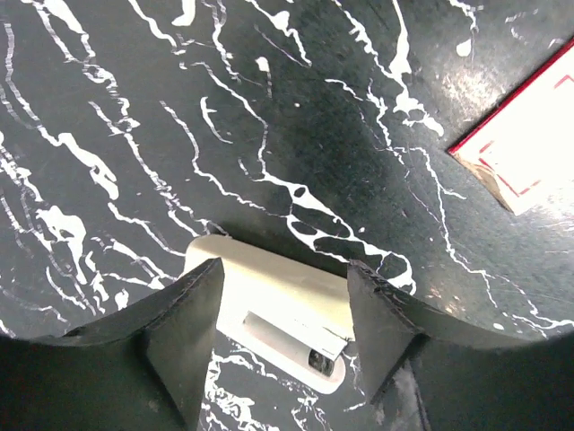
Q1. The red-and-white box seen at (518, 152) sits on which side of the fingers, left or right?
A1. Right.

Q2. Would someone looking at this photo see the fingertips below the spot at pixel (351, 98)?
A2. Yes.

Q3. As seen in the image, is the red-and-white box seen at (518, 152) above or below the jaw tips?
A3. Above.

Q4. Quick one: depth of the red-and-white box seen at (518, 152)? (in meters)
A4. 0.142 m.

